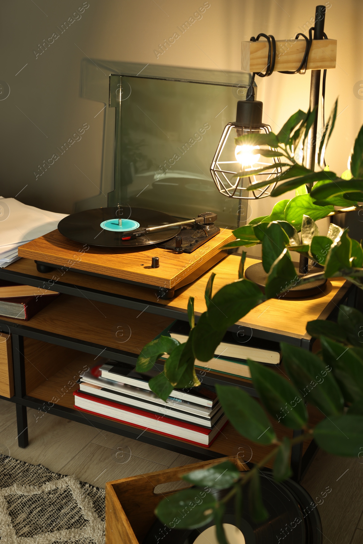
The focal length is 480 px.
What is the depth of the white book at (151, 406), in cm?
120.7
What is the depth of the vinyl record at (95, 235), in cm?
122.0
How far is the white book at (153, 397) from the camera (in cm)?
120.7
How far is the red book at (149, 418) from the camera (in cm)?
122.1
